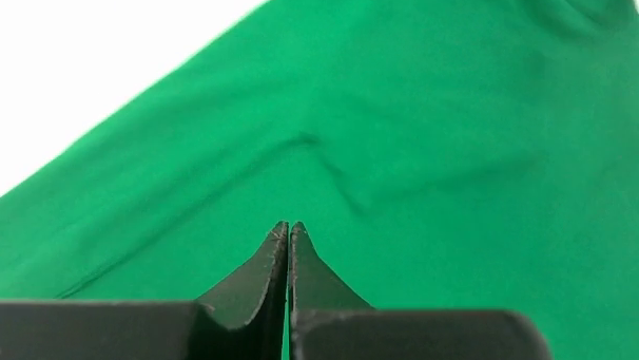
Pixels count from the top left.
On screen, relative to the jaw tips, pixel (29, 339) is lower.
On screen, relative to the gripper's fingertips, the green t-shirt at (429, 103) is higher.
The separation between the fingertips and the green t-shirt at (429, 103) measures 201 mm.
